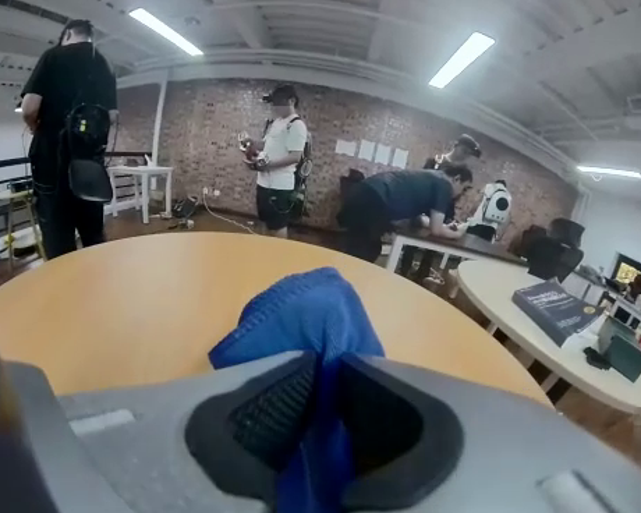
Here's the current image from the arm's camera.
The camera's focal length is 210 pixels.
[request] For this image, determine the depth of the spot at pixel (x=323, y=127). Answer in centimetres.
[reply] 280.4 cm.
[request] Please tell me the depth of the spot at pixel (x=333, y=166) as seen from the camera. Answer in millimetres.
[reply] 3000 mm.
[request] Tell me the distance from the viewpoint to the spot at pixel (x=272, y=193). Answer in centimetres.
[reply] 171.0 cm.
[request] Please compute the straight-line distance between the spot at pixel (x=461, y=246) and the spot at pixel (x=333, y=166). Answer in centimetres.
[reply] 236.6 cm.
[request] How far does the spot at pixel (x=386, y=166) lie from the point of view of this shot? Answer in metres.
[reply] 2.916 m.
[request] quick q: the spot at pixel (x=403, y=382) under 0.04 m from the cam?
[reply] No.
